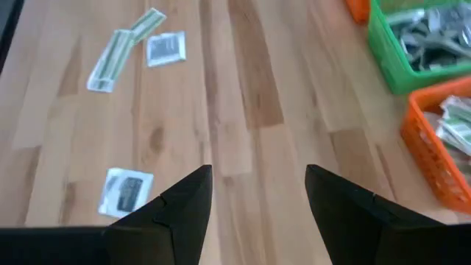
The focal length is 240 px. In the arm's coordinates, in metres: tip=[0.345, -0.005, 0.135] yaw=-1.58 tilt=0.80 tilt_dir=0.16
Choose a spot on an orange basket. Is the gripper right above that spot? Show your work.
Orange basket: pixel (444, 176)
Going straight down, the gripper lands at: (275, 209)
Error right in the picture ≈ 0.143 m
Error up in the picture ≈ 0.020 m
Picture right, in the arm's axes = (cos(yaw), sin(yaw)) = (cos(-1.58), sin(-1.58)) = (-0.009, -1.000)
Picture up, in the arm's axes = (-sin(yaw), cos(yaw)) = (1.000, -0.009)
Move = error right · picture right + error up · picture up = 0.143 · (-0.009, -1.000) + 0.020 · (1.000, -0.009) = (0.019, -0.143) m
Goal = tip + move = (0.345, -0.005) + (0.019, -0.143) = (0.364, -0.148) m
Length of the move = √(0.019² + (-0.143)²) = 0.144 m
Lined up (within 0.02 m)? 0.144 ≥ 0.02, so no
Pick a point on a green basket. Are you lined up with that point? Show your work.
Green basket: pixel (406, 80)
Going straight down, the gripper lands at: (275, 209)
Error right in the picture ≈ 0.133 m
Error up in the picture ≈ 0.110 m
Picture right, in the arm's axes = (cos(yaw), sin(yaw)) = (cos(-1.58), sin(-1.58)) = (-0.009, -1.000)
Picture up, in the arm's axes = (-sin(yaw), cos(yaw)) = (1.000, -0.009)
Move = error right · picture right + error up · picture up = 0.133 · (-0.009, -1.000) + 0.110 · (1.000, -0.009) = (0.109, -0.134) m
Goal = tip + move = (0.345, -0.005) + (0.109, -0.134) = (0.454, -0.139) m
Length of the move = √(0.109² + (-0.134)²) = 0.173 m
Lined up (within 0.02 m)? 0.173 ≥ 0.02, so no
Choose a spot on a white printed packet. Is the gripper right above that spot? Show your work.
White printed packet: pixel (128, 183)
Going straight down, the gripper lands at: (275, 209)
Error right in the picture ≈ -0.163 m
Error up in the picture ≈ 0.029 m
Picture right, in the arm's axes = (cos(yaw), sin(yaw)) = (cos(-1.58), sin(-1.58)) = (-0.009, -1.000)
Picture up, in the arm's axes = (-sin(yaw), cos(yaw)) = (1.000, -0.009)
Move = error right · picture right + error up · picture up = -0.163 · (-0.009, -1.000) + 0.029 · (1.000, -0.009) = (0.030, 0.163) m
Goal = tip + move = (0.345, -0.005) + (0.030, 0.163) = (0.375, 0.158) m
Length of the move = √(0.030² + 0.163²) = 0.166 m
Lined up (within 0.02 m)? 0.166 ≥ 0.02, so no
